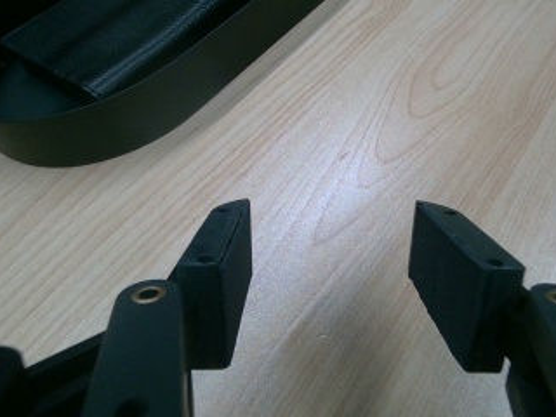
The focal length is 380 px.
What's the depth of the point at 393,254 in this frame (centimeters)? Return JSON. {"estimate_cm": 13.4}
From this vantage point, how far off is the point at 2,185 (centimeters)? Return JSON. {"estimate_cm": 18.8}
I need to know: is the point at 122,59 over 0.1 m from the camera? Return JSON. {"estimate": true}
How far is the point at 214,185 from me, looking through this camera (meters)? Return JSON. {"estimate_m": 0.166}
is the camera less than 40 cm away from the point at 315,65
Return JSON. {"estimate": true}
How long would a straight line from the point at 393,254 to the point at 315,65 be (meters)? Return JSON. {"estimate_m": 0.114}
